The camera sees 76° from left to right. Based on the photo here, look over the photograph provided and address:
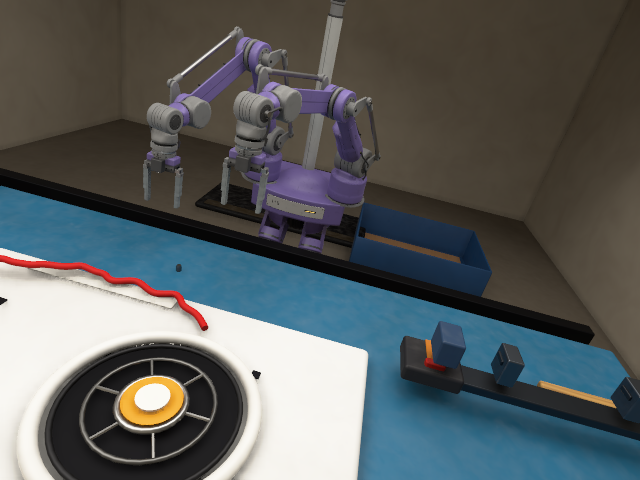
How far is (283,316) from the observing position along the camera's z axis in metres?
1.064

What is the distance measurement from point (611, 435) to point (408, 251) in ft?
5.955

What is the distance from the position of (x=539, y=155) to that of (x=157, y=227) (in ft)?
13.491

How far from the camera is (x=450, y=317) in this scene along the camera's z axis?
1222 millimetres

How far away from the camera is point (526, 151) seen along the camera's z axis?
4288 mm

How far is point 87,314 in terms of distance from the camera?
2.900 ft

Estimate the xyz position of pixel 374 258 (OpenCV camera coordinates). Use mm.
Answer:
(368, 125, 2771)

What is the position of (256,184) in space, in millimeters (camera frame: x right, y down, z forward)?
(-254, -222, 1640)

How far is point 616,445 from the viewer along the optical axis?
909 millimetres

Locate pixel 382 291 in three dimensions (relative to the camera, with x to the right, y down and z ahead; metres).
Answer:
(0.193, 0.159, 1.272)

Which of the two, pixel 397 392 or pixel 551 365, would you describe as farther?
pixel 551 365

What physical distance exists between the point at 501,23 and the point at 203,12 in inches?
116.10

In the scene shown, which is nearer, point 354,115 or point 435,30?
point 354,115

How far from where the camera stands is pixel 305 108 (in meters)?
1.152

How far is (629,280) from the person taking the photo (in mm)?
2701

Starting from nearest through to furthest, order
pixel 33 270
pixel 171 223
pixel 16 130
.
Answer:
pixel 33 270
pixel 171 223
pixel 16 130

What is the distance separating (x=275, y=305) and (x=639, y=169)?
304.8 centimetres

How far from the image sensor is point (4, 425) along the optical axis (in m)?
0.639

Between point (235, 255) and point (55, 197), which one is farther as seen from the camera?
point (55, 197)

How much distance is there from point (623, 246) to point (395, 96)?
8.132ft

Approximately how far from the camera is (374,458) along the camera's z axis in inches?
29.75

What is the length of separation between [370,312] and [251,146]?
1.833 ft

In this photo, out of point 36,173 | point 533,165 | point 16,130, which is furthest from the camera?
point 533,165
